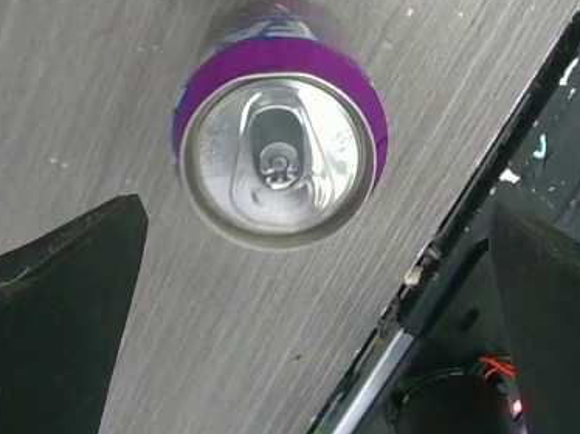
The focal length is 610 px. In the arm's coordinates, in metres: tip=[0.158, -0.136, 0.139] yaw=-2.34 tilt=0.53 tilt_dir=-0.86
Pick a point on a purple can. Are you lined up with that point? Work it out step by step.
Purple can: at (278, 117)
Where the gripper would land: (311, 175)
Gap right in the picture ≈ -0.008 m
Gap up in the picture ≈ 0.017 m
Picture right, in the arm's axes = (cos(yaw), sin(yaw)) = (cos(-2.34), sin(-2.34)) = (-0.696, -0.718)
Picture up, in the arm's axes = (-sin(yaw), cos(yaw)) = (0.718, -0.696)
Move = gap right × picture right + gap up × picture up = -0.008 × (-0.696, -0.718) + 0.017 × (0.718, -0.696) = (0.018, -0.006) m
Goal = tip + move = (0.158, -0.136) + (0.018, -0.006) = (0.176, -0.142) m
Distance to move = √(0.018² + (-0.006)²) = 0.019 m
Lined up (within 0.02 m)? 0.019 < 0.02, so yes
